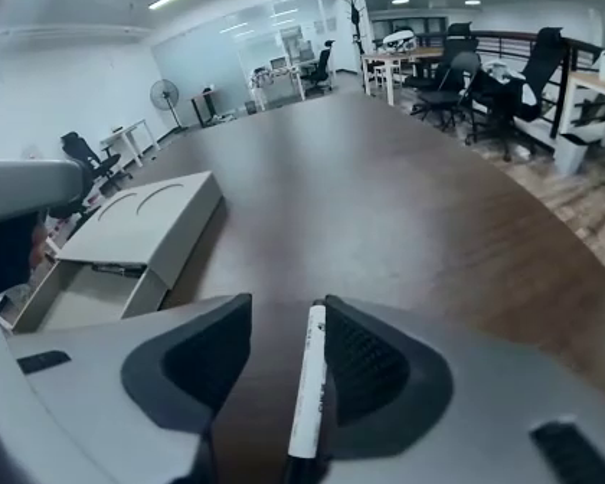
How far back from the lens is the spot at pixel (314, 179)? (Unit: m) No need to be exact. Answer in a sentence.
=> The spot at pixel (314, 179) appears at a camera distance of 0.32 metres.
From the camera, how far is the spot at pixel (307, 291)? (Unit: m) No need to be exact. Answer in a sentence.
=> The spot at pixel (307, 291) sits 0.20 metres from the camera.
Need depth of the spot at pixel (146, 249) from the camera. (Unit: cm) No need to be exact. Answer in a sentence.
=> From where the picture was taken, the spot at pixel (146, 249) is about 20 centimetres away.
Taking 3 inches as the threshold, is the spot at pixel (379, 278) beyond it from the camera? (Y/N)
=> Y
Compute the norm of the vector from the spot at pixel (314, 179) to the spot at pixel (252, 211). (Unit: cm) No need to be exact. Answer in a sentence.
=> The segment joining the spot at pixel (314, 179) and the spot at pixel (252, 211) has a length of 11 centimetres.
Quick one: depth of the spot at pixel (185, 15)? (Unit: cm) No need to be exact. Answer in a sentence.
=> Looking through the camera, the spot at pixel (185, 15) is about 265 centimetres away.
